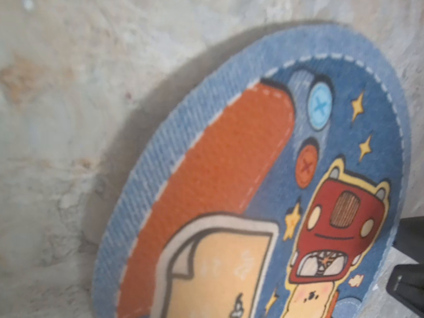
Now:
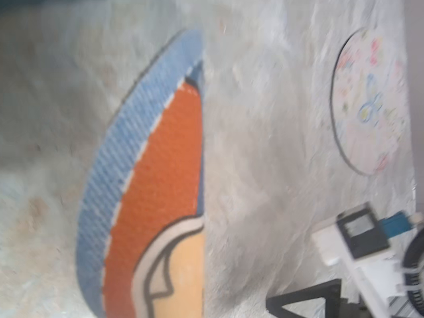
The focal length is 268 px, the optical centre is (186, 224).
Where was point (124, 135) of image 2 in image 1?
moved
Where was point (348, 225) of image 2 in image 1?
moved
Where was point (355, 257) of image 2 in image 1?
moved
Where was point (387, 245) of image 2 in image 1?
moved
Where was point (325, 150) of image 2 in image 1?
out of view
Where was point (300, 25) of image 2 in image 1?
out of view
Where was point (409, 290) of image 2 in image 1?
moved
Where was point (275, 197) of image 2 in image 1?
out of view
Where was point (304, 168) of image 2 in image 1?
out of view
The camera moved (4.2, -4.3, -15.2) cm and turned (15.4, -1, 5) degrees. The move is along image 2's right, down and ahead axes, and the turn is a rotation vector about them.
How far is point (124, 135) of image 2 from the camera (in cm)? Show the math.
In image 1: it moved, so can't triangulate
Estimated depth ~ 6.6 cm
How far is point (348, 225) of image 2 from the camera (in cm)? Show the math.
In image 1: it moved, so can't triangulate
Estimated depth ~ 20.6 cm
